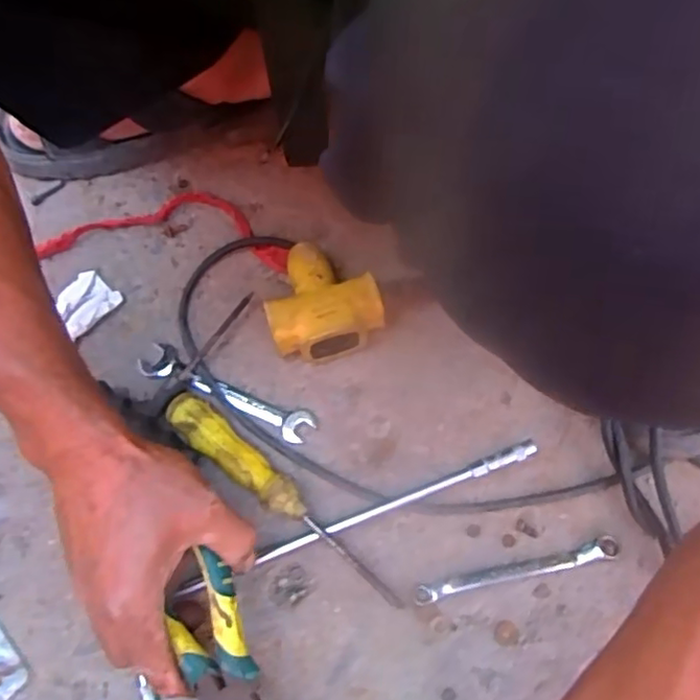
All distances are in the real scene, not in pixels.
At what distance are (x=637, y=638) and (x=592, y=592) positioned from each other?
17.2 cm

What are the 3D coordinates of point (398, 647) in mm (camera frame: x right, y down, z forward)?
(31, 188, 418)

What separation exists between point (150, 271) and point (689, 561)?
427 mm

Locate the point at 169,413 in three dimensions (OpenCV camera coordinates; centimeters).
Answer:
(-12.5, 4.4, 46.0)

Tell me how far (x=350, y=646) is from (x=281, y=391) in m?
0.18

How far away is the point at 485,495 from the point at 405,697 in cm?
13.6

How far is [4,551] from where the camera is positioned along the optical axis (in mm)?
454

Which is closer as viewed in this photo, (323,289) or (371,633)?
(371,633)

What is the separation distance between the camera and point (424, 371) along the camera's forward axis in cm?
49.7

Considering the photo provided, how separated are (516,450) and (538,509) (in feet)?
0.15

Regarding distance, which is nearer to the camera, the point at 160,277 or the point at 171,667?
the point at 171,667

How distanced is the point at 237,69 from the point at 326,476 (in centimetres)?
32.1

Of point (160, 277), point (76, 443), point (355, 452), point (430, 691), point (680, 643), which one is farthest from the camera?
point (160, 277)

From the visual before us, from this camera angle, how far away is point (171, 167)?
57.3cm

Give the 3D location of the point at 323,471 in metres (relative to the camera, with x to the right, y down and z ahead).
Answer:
(-0.019, 0.085, 0.464)

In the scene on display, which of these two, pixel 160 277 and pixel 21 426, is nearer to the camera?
pixel 21 426

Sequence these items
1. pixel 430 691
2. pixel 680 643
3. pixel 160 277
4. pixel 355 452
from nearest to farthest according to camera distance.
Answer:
1. pixel 680 643
2. pixel 430 691
3. pixel 355 452
4. pixel 160 277

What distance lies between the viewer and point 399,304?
0.50m

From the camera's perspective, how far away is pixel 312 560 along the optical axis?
1.439ft

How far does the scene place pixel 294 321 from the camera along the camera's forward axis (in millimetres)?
467

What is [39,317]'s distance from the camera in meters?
0.34

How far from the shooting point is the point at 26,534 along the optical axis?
458 mm

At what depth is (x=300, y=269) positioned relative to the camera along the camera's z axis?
19.39 inches
